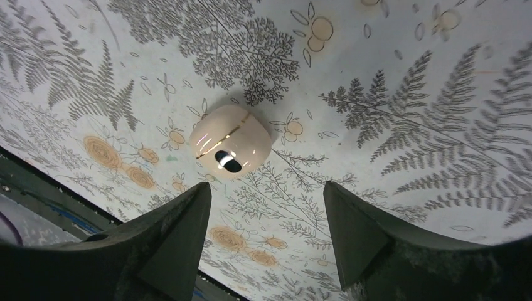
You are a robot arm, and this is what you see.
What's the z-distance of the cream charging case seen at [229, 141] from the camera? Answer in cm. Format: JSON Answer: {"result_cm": 15.8}
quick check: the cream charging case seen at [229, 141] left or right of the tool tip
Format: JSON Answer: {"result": "left"}
